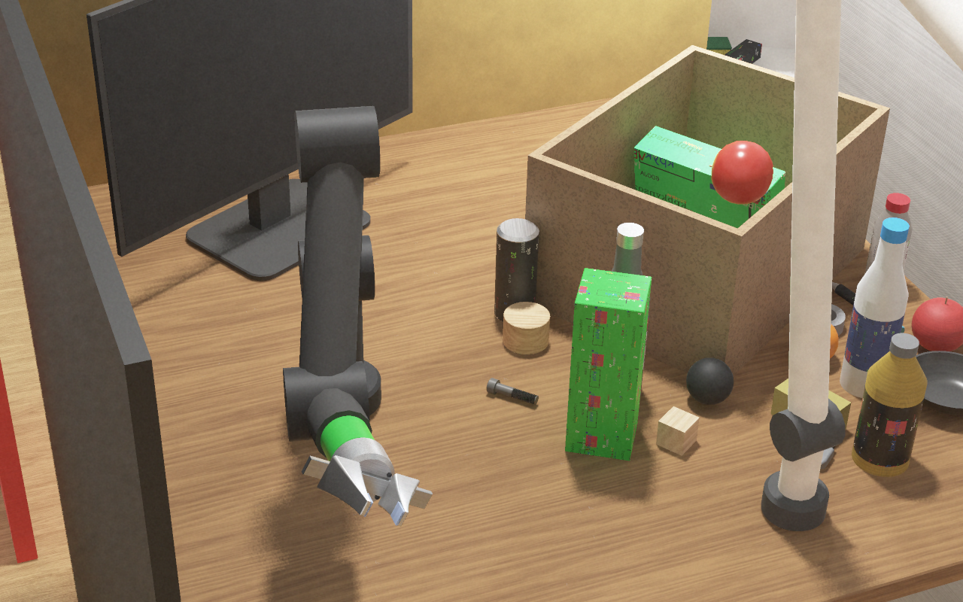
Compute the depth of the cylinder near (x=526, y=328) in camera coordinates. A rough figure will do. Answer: The range from the camera to the cylinder near (x=526, y=328) is 2.0 meters.
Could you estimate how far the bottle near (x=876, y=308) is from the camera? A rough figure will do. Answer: The distance between the camera and the bottle near (x=876, y=308) comes out to 1.9 meters.
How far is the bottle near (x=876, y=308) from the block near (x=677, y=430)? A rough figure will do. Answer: The distance of the bottle near (x=876, y=308) from the block near (x=677, y=430) is about 0.3 meters.
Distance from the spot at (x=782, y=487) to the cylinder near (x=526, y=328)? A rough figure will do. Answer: The vector from the cylinder near (x=526, y=328) to the spot at (x=782, y=487) has a length of 0.4 meters.
